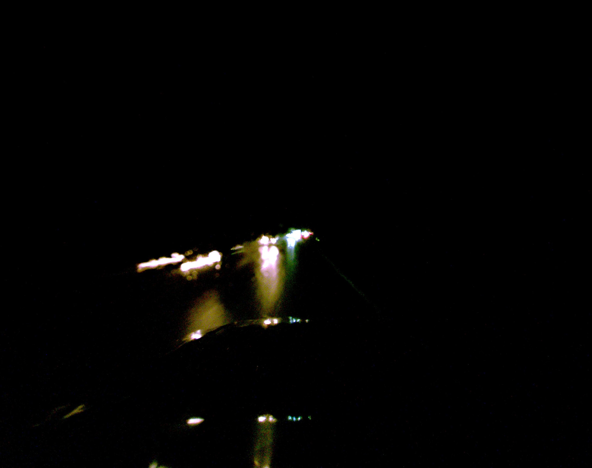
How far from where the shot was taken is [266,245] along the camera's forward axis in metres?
29.5

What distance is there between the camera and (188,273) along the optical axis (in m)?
7.79

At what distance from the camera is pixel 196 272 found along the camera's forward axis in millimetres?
7831

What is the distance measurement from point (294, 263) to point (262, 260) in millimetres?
2269

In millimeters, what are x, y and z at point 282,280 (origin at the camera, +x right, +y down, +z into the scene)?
(-593, 1569, 7410)

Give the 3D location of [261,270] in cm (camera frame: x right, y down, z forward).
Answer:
(-160, 155, 912)

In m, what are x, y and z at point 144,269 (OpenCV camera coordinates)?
(-6.93, 1.64, 9.87)

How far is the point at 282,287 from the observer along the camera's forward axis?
654cm

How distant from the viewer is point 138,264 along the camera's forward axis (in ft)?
37.5

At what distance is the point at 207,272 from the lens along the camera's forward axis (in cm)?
791

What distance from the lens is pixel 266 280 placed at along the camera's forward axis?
7281 mm

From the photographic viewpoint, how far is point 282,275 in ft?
26.5

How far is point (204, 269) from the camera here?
796 cm

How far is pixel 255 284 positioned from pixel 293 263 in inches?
189
